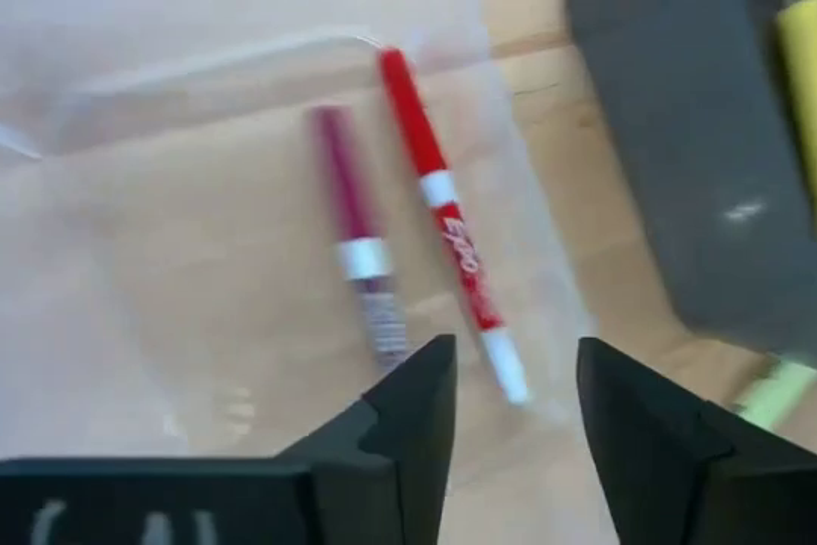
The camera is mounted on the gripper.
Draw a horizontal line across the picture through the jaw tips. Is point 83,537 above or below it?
below
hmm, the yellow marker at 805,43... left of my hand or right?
right
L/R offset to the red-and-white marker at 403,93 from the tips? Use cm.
3.9 left
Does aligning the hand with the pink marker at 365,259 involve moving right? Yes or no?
no
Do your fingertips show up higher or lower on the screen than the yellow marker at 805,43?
lower
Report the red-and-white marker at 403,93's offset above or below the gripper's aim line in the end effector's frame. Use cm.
5.8 up
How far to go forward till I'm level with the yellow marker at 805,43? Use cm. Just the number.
15.1
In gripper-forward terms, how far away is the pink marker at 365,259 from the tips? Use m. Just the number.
0.071
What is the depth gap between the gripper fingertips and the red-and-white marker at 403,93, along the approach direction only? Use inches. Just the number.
3.5
